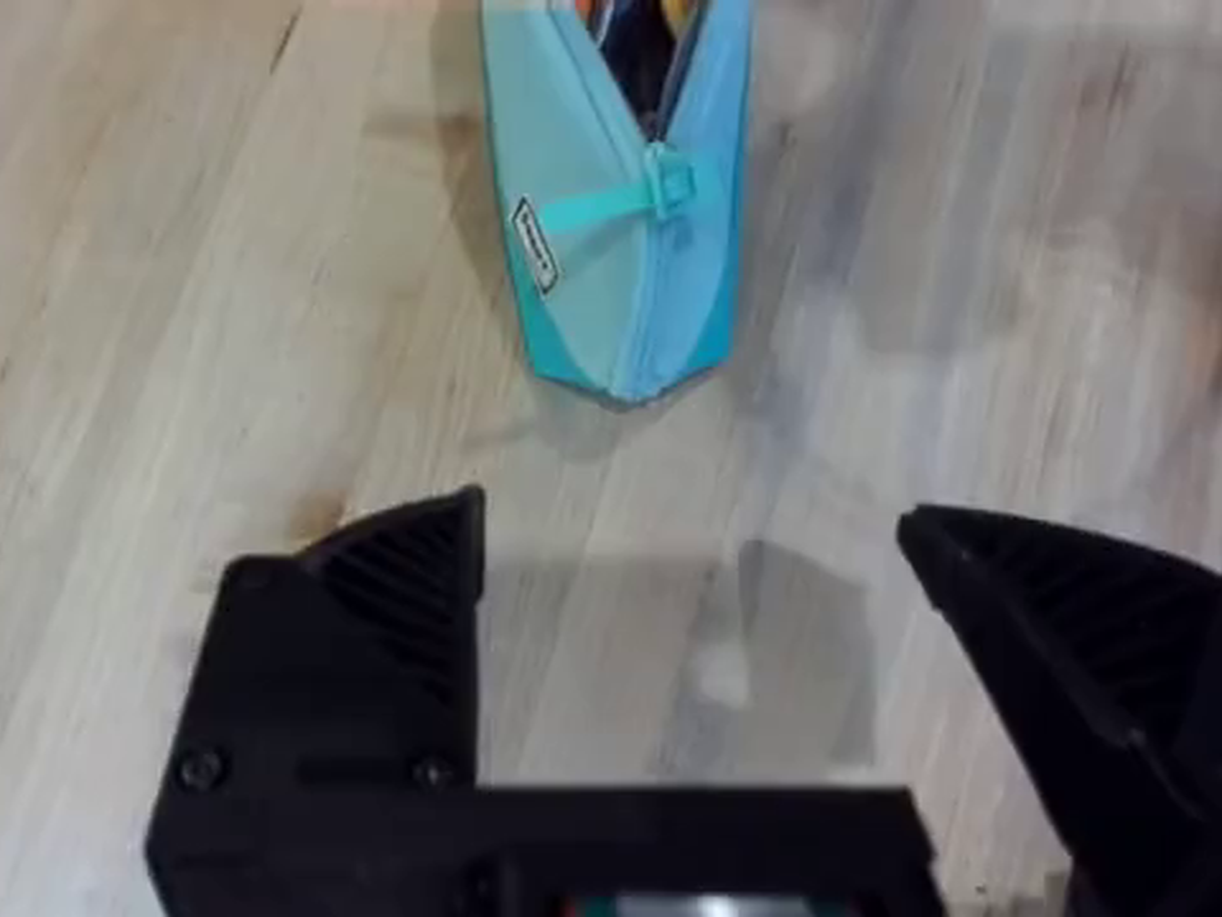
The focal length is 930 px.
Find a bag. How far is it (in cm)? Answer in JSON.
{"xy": [622, 202], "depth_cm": 27.8}
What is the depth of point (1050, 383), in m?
0.361
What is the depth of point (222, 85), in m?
0.395
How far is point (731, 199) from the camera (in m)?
0.348
